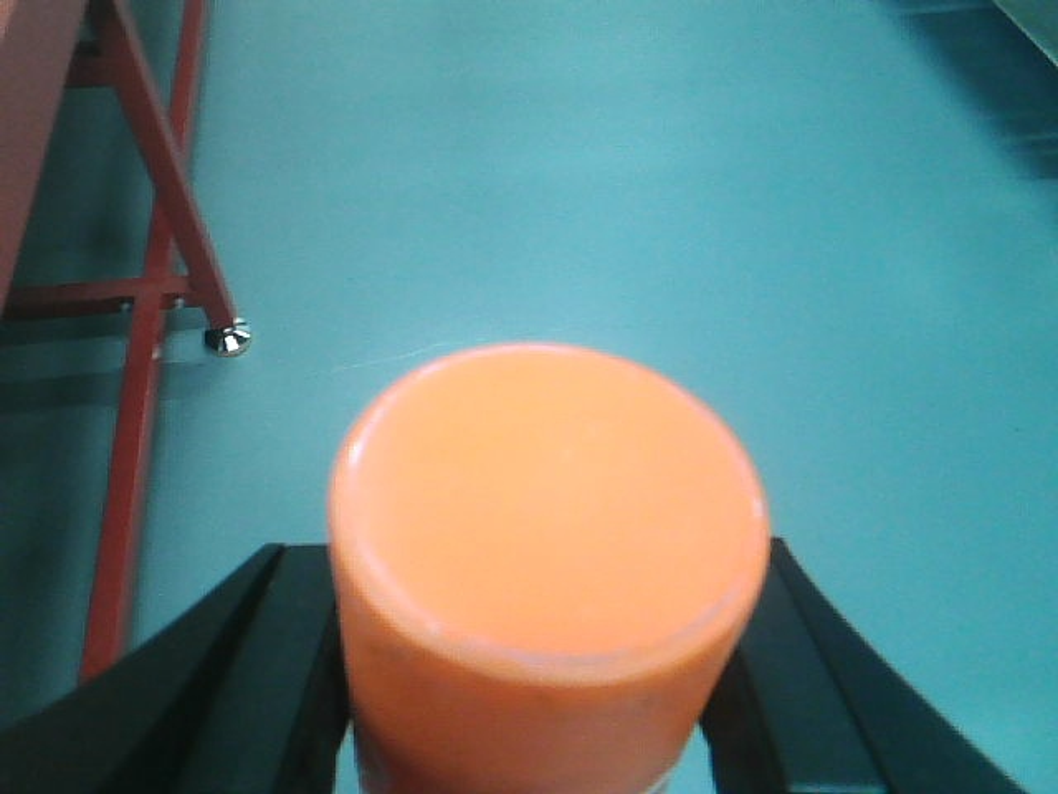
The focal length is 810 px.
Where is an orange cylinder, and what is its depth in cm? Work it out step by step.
Pixel: (546, 498)
Opposite edges: (333, 569), (766, 569)
Span in the image = 766 - 333 = 433 px
Real span ≈ 4.9 cm
Distance from the camera = focal length × real span / span in the image = 810 × 4.9 / 433 = 9.2 cm
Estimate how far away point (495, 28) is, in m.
2.02
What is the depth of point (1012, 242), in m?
1.59
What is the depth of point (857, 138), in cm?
177.1
